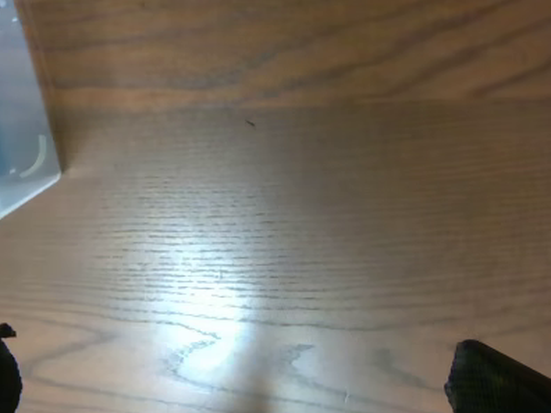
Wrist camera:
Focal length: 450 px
quick q: the spot at pixel (348,250) under 50 cm from the cam? Write 1 for yes and 0 for no.
=> 1
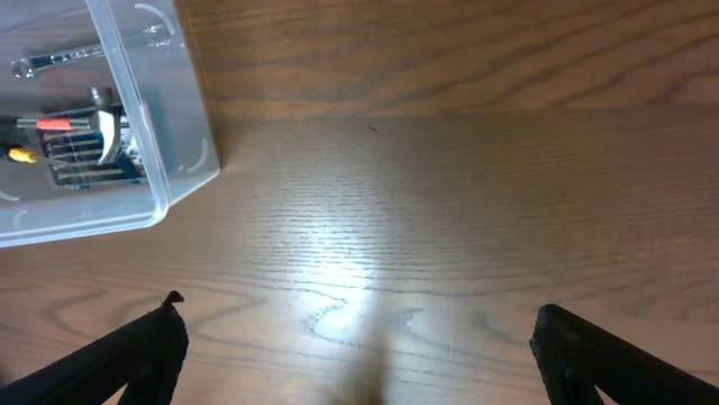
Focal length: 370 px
quick q: the spot at pixel (146,70) under 51 cm from the cam? Write 1 for yes and 0 for no.
=> 1
